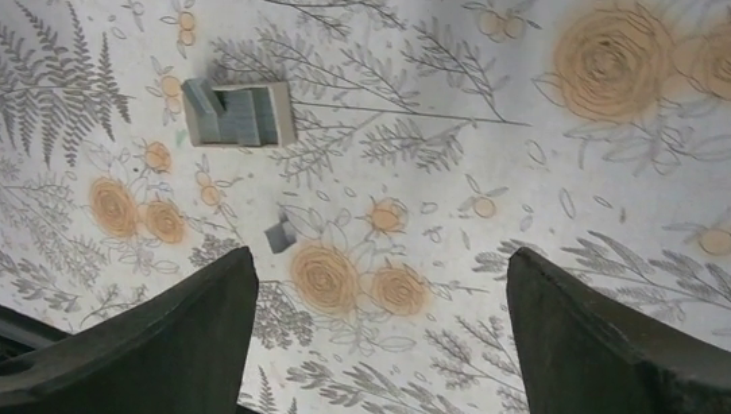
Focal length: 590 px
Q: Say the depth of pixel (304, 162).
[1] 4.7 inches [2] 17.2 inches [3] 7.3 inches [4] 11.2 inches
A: [4]
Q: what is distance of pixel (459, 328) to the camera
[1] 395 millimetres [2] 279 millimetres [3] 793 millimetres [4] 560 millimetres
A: [2]
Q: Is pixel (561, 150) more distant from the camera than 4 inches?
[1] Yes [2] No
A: [1]
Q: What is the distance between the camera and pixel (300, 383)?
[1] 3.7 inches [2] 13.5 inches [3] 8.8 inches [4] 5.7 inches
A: [2]
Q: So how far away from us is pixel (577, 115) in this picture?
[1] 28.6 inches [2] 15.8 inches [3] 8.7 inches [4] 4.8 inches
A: [3]
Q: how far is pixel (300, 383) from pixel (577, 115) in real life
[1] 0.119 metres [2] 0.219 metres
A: [2]
